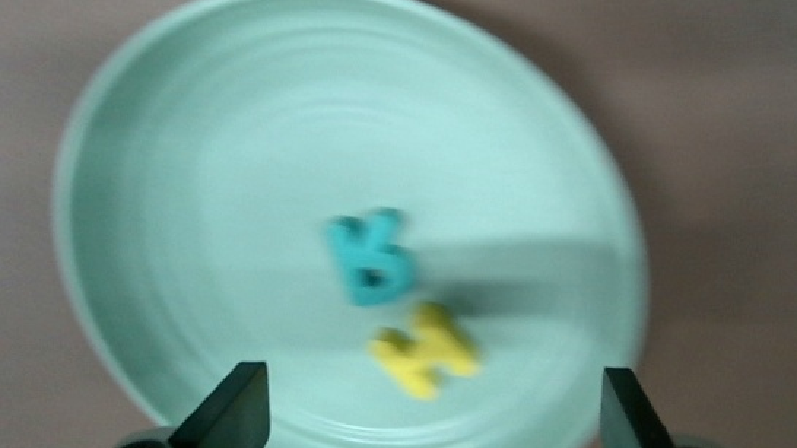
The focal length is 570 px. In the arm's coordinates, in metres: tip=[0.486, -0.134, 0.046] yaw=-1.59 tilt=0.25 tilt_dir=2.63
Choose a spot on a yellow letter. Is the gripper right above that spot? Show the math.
Yellow letter: pixel (424, 350)
Spot straight below the gripper: (459, 307)
Error right in the image ≈ -0.013 m
Error up in the image ≈ -0.015 m
Image right, in the arm's axes = (cos(yaw), sin(yaw)) = (cos(-1.59), sin(-1.59)) = (-0.019, -1.000)
Image up, in the arm's axes = (-sin(yaw), cos(yaw)) = (1.000, -0.019)
Move = error right × image right + error up × image up = -0.013 × (-0.019, -1.000) + (-0.015) × (1.000, -0.019) = (-0.015, 0.013) m
Goal = tip + move = (0.486, -0.134) + (-0.015, 0.013) = (0.471, -0.121) m
Length of the move = √((-0.015)² + 0.013²) = 0.01985 m
Lined up (within 0.02 m)? 0.01985 < 0.02, so yes
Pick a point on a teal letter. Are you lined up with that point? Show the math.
Teal letter: pixel (371, 257)
Spot straight below the gripper: (459, 307)
Error right in the image ≈ -0.029 m
Error up in the image ≈ 0.023 m
Image right, in the arm's axes = (cos(yaw), sin(yaw)) = (cos(-1.59), sin(-1.59)) = (-0.019, -1.000)
Image up, in the arm's axes = (-sin(yaw), cos(yaw)) = (1.000, -0.019)
Move = error right × image right + error up × image up = -0.029 × (-0.019, -1.000) + 0.023 × (1.000, -0.019) = (0.024, 0.029) m
Goal = tip + move = (0.486, -0.134) + (0.024, 0.029) = (0.510, -0.105) m
Length of the move = √(0.024² + 0.029²) = 0.038 m
Lined up (within 0.02 m)? 0.038 ≥ 0.02, so no
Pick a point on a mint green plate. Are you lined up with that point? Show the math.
Mint green plate: pixel (148, 117)
Spot straight below the gripper: (459, 307)
Error right in the image ≈ -0.105 m
Error up in the image ≈ 0.073 m
Image right, in the arm's axes = (cos(yaw), sin(yaw)) = (cos(-1.59), sin(-1.59)) = (-0.019, -1.000)
Image up, in the arm's axes = (-sin(yaw), cos(yaw)) = (1.000, -0.019)
Move = error right × image right + error up × image up = -0.105 × (-0.019, -1.000) + 0.073 × (1.000, -0.019) = (0.075, 0.104) m
Goal = tip + move = (0.486, -0.134) + (0.075, 0.104) = (0.561, -0.030) m
Length of the move = √(0.075² + 0.104²) = 0.128 m
Lined up (within 0.02 m)? 0.128 ≥ 0.02, so no
